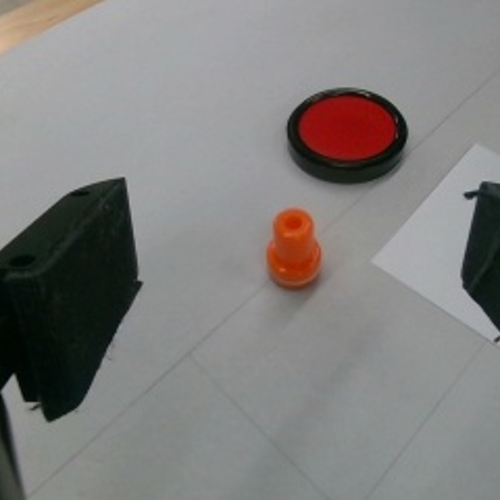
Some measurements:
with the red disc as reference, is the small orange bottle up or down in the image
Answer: down
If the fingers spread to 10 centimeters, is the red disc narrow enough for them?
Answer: yes
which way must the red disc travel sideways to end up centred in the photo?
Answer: left
